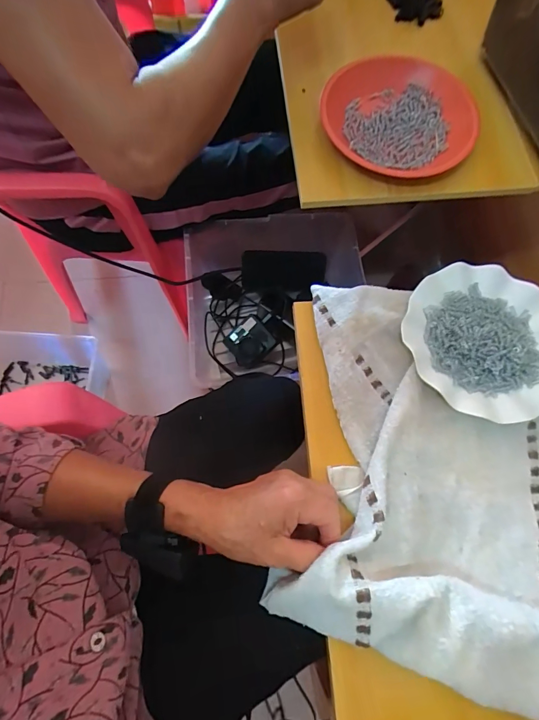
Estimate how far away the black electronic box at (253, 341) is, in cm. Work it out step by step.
Edges: (236, 362), (271, 333)
Actual size across the line of sight ≈ 8.4 cm
Size in pixels = sqrt((271 - 236)^2 + (362 - 333)^2) = 45 px
Focal length ≈ 370 px
Distance from the camera = focal length * actual size / size in pixels = 370 * 8.4 / 45 = 69.1 cm
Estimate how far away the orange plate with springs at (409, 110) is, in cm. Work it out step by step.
Edges: (320, 117), (478, 117)
Actual size across the line of sight ≈ 19.9 cm
Size in pixels = 478 - 320 = 158 px
Distance from the camera = focal length * actual size / size in pixels = 370 * 19.9 / 158 = 46.6 cm
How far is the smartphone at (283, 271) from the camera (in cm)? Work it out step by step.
Edges: (241, 270), (326, 270)
Actual size across the line of sight ≈ 17.0 cm
Size in pixels = 326 - 241 = 85 px
Distance from the camera = focal length * actual size / size in pixels = 370 * 17.0 / 85 = 74.0 cm
